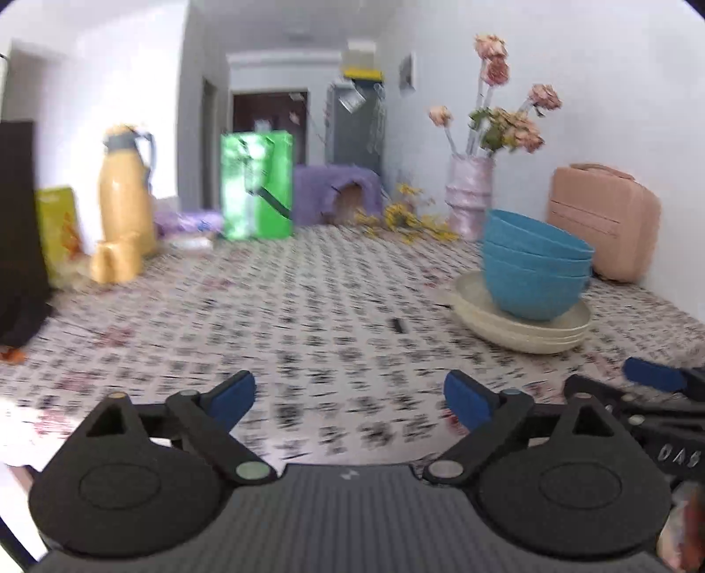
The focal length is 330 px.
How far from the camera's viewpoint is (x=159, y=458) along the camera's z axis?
0.181 feet

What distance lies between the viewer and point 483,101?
1274 mm

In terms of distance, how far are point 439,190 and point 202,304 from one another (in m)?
1.768

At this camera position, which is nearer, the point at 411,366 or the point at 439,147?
the point at 411,366

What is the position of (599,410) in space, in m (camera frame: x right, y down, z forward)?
(0.072, 0.034, 0.071)

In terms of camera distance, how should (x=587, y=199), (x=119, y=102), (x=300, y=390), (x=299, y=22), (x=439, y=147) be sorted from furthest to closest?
(x=299, y=22) > (x=119, y=102) > (x=439, y=147) > (x=587, y=199) > (x=300, y=390)

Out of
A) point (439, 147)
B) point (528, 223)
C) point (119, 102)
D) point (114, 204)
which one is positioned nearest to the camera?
point (528, 223)

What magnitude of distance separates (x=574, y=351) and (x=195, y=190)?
143.38 inches

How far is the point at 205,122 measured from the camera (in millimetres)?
3469

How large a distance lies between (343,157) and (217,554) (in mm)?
3428

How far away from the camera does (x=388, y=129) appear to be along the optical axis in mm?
2858

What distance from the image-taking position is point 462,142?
5.023 ft

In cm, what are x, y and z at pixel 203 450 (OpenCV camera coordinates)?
(-3.4, 3.6, 6.4)

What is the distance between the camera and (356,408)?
0.833ft

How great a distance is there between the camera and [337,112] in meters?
2.943

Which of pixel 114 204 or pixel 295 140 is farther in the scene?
pixel 295 140

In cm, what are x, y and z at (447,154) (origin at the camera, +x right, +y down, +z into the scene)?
(55.4, -80.5, 172.9)

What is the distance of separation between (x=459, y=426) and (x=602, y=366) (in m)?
0.216

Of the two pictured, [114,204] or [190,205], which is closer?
[114,204]

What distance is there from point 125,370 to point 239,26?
13.395ft

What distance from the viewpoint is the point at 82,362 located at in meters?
0.268

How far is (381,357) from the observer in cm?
32.6

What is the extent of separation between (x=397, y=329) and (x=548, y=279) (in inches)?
7.17
